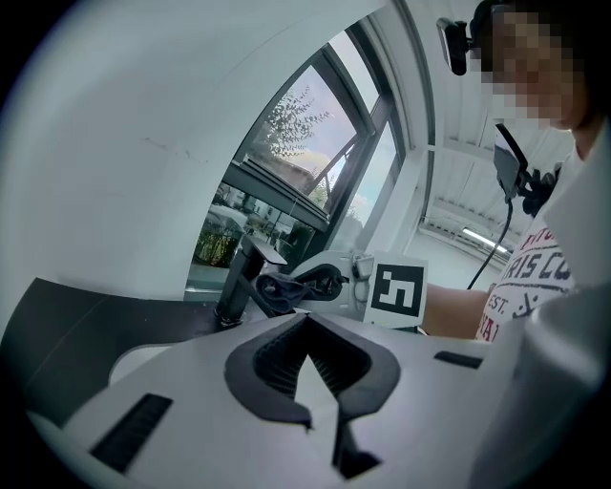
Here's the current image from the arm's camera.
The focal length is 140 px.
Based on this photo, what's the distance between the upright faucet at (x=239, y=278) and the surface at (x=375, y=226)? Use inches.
Approx. 68.2 in.
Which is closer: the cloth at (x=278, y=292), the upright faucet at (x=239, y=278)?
The cloth.
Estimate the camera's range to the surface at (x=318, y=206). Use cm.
Approx. 83.3 cm.
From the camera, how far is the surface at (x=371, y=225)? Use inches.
Approx. 65.8 in.
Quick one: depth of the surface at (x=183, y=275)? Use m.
Approx. 0.243 m.
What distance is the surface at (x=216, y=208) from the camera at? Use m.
Approx. 0.560 m.
